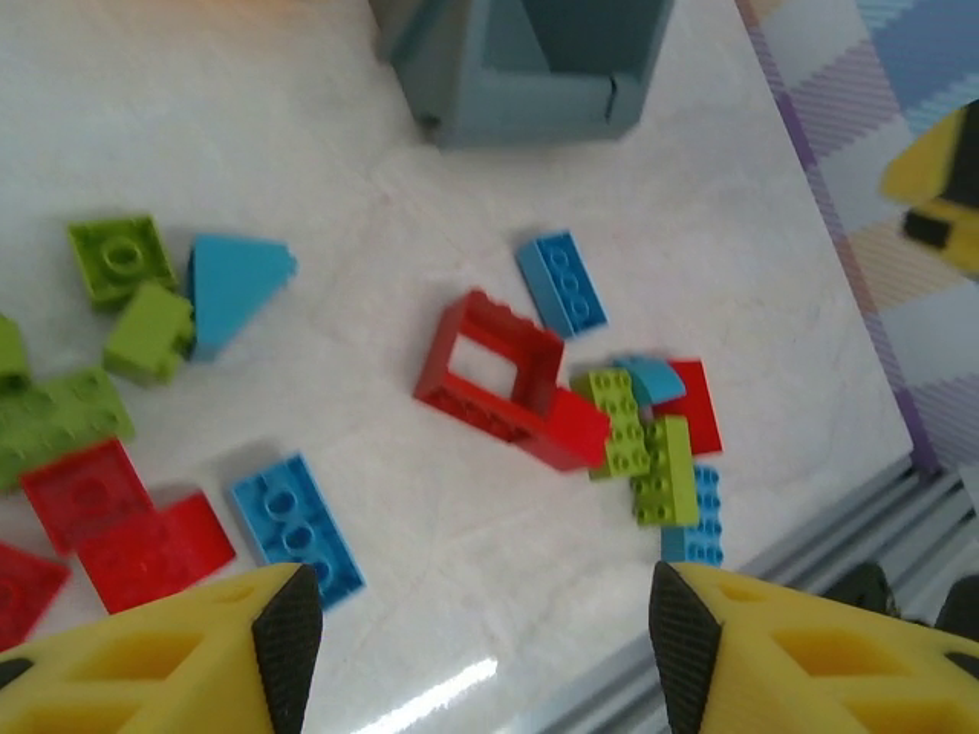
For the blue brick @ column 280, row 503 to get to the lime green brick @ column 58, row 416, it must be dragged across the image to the left.
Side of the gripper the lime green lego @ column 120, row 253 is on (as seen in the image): left
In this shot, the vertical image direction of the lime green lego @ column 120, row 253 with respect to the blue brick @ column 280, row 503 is up.
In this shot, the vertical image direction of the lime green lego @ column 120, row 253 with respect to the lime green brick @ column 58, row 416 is up.
